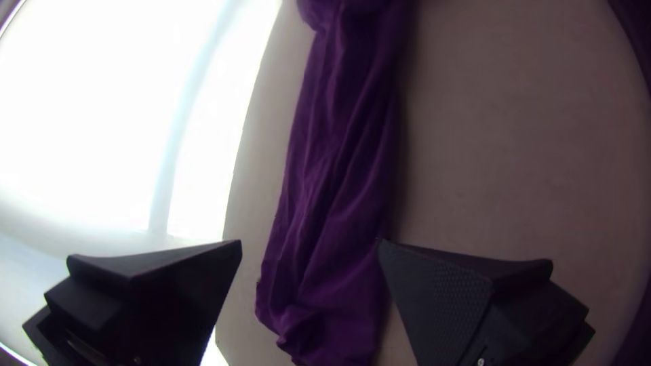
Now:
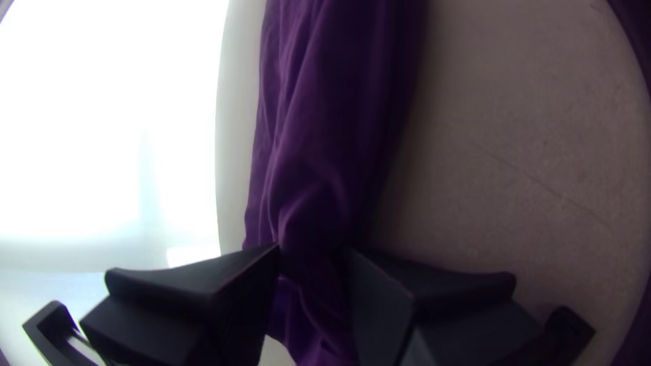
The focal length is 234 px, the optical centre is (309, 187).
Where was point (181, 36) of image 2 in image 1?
[227, 92]
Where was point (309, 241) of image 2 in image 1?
[320, 283]
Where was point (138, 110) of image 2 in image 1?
[182, 150]
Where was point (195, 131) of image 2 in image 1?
[228, 180]
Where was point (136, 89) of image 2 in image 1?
[183, 131]
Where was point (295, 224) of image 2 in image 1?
[315, 275]
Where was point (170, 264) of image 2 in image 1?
hidden
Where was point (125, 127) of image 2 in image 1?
[169, 162]
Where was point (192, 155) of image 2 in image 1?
[222, 200]
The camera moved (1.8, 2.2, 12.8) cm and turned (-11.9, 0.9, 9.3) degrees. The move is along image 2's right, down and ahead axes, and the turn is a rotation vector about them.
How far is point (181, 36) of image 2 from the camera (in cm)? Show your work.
In image 1: (227, 92)
Lens distortion: too large to triangulate
Depth ~ 46.5 cm
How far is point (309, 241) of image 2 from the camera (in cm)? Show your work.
In image 1: (320, 283)
Lens distortion: too large to triangulate
Depth ~ 9.3 cm
